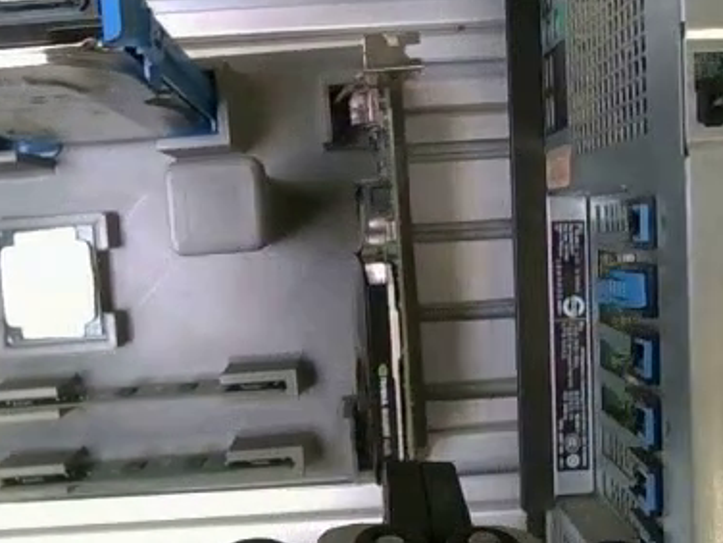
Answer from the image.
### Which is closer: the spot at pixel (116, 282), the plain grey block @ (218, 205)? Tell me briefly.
The plain grey block @ (218, 205) is nearer.

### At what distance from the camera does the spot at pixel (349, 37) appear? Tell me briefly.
Roughly 370 mm from the viewpoint.

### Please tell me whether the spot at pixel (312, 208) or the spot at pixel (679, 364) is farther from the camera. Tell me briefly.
The spot at pixel (312, 208) is more distant.

